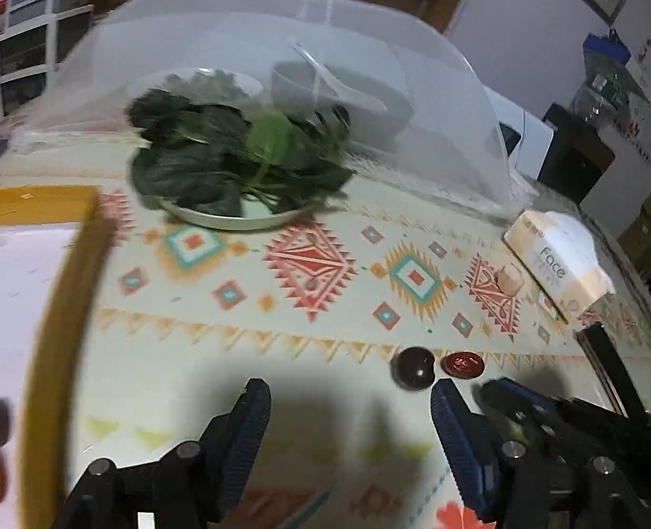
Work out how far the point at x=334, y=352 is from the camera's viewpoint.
~0.204 meters
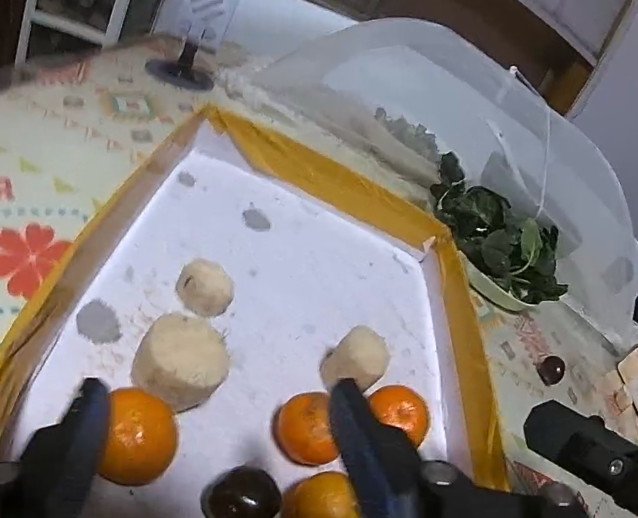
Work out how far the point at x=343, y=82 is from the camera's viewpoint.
~0.518 meters
